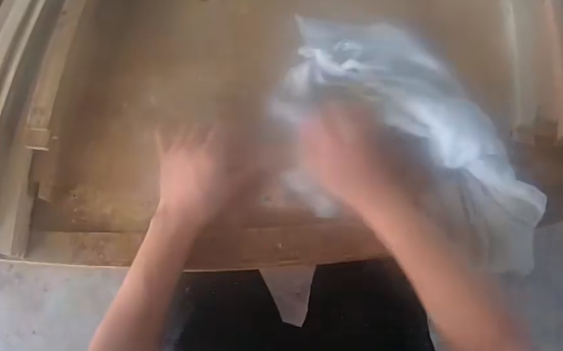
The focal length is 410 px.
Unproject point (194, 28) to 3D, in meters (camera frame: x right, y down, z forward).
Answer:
(-0.127, -0.210, 0.548)

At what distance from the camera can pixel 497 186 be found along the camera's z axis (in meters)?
0.43

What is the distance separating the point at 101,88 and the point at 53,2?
0.502ft

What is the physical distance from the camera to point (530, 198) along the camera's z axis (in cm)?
42.5

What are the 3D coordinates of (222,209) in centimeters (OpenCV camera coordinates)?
(-6.8, 4.1, 47.0)

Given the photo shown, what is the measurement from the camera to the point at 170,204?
434 millimetres

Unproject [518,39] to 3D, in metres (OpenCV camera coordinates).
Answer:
(0.370, -0.201, 0.525)

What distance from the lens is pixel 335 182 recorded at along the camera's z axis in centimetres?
44.5

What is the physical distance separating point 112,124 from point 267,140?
0.698ft

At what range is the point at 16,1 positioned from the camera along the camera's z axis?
478 millimetres

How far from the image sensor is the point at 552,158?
49.9 cm

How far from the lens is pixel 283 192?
1.597 feet

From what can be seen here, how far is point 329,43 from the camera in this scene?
1.696ft

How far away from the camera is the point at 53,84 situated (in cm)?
44.3
